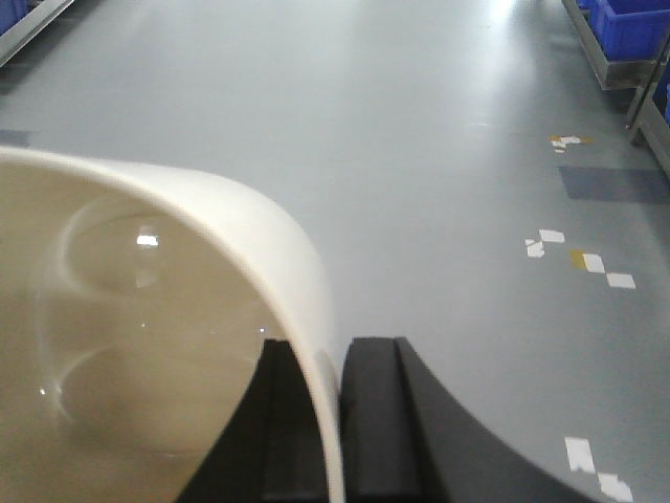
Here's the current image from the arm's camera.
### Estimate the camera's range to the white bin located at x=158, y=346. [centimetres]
20.2 centimetres.

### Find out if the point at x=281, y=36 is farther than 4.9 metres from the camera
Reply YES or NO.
NO.

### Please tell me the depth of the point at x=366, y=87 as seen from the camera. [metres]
2.163 metres.

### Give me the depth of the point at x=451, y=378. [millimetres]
1197 millimetres.

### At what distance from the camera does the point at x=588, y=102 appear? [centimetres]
202.5 centimetres.

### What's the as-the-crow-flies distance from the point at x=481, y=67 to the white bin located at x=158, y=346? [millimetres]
2300 millimetres.

